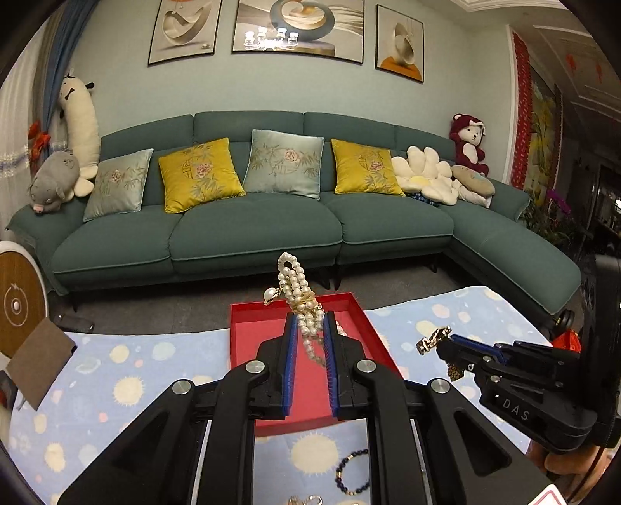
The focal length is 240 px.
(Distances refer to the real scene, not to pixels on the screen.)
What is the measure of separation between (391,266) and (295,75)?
4.717ft

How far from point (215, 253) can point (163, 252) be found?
0.22 m

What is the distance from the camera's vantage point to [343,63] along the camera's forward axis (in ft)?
4.31

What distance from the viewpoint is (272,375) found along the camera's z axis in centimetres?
7.7

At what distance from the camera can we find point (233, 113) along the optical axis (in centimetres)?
124.2

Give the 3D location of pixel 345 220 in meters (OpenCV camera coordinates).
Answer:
(0.147, -0.180, 1.035)

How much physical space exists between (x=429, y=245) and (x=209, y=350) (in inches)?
44.13

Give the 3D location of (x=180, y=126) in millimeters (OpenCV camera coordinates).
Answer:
(-810, -826, 1149)

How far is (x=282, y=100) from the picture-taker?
4.437ft

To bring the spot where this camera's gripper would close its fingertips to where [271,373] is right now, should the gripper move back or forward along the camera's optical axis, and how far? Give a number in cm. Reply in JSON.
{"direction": "back", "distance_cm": 5.2}

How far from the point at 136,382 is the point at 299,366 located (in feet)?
0.96

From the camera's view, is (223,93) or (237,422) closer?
(237,422)

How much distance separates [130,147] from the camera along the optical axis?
106.4 centimetres

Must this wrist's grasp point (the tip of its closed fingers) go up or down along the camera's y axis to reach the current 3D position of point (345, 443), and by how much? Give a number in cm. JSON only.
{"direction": "down", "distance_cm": 21.2}

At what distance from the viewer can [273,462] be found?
0.23 metres

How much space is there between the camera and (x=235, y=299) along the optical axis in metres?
1.09

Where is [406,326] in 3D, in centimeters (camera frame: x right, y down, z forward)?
(19.7, 13.5, 46.3)

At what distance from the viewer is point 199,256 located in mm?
835

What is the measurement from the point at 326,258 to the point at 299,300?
91.7cm

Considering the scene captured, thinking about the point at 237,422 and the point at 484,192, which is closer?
the point at 237,422

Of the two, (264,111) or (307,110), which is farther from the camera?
(307,110)

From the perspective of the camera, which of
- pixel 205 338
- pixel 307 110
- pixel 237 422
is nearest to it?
pixel 237 422

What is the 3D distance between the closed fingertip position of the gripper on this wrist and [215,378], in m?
0.30

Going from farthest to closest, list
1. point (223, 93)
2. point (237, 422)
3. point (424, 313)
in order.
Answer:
point (223, 93) → point (424, 313) → point (237, 422)

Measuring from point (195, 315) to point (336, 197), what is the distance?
2.963 ft

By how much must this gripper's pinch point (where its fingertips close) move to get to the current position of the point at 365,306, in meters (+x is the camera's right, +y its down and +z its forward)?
(0.252, 0.177, 0.970)

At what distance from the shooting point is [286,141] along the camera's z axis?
1.21m
